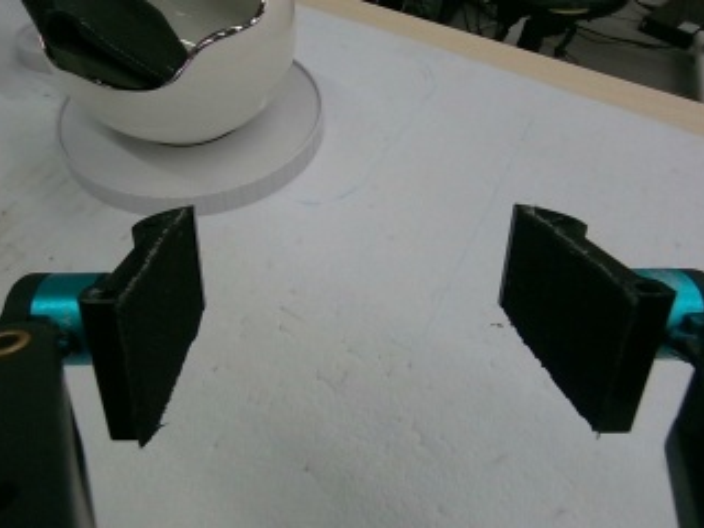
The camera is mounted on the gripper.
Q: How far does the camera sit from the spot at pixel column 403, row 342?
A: Around 8.8 inches.
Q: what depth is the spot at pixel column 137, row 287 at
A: Maybe 3.0 inches.
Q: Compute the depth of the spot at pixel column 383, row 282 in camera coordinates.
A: Its depth is about 9.6 inches.
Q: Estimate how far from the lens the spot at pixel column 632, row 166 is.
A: Somewhere near 12.2 inches.
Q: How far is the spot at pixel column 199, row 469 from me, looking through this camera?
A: Its depth is about 7.2 inches.
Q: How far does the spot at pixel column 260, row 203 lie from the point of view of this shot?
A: About 10.6 inches.
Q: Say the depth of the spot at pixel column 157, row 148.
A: Its depth is about 10.7 inches.
